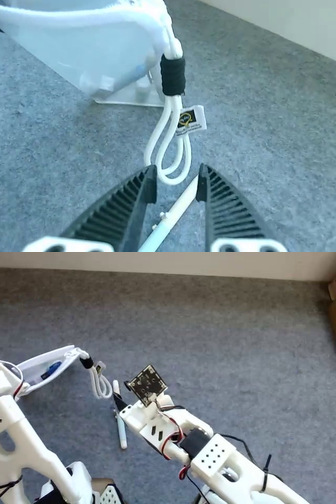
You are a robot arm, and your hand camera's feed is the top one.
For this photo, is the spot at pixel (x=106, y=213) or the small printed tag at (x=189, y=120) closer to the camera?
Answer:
The spot at pixel (x=106, y=213).
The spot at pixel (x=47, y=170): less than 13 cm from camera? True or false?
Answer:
False.
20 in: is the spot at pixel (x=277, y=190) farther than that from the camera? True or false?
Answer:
False.
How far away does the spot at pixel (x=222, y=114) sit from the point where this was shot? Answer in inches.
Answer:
12.6 in.
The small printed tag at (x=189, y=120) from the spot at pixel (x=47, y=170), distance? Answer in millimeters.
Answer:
186 mm.
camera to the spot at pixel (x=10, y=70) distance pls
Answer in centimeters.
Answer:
39.4 cm.
